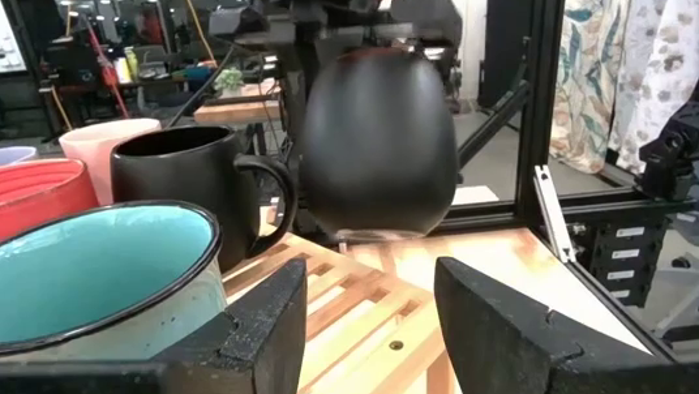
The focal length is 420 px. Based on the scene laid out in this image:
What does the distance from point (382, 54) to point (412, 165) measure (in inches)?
3.15

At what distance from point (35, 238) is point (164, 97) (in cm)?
361.7

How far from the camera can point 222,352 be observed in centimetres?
5.9

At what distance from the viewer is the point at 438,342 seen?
0.255m

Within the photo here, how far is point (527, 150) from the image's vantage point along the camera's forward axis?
0.664 m

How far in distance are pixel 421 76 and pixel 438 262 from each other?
20.7 cm

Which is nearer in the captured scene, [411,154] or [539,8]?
[411,154]

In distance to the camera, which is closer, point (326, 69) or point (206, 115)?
point (326, 69)

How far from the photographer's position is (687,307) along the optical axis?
5.688 feet

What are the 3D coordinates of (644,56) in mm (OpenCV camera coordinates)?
(2001, -951, 2935)

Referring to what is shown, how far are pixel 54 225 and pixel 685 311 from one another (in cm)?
220.9

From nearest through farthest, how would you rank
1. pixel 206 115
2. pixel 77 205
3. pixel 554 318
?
1. pixel 554 318
2. pixel 77 205
3. pixel 206 115

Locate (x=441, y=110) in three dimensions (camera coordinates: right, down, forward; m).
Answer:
(0.062, -0.059, 0.292)

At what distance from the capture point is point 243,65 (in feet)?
6.142

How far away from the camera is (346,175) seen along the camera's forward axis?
28.6 centimetres

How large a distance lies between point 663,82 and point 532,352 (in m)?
3.374

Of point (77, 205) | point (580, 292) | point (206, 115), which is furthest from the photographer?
point (206, 115)

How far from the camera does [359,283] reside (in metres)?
0.310

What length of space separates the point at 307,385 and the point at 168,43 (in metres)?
3.740

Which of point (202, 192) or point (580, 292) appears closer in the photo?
point (202, 192)

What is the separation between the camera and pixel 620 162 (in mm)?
3145

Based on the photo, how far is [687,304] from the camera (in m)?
1.733

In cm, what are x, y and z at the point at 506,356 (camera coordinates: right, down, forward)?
(2.7, 2.7, 7.2)
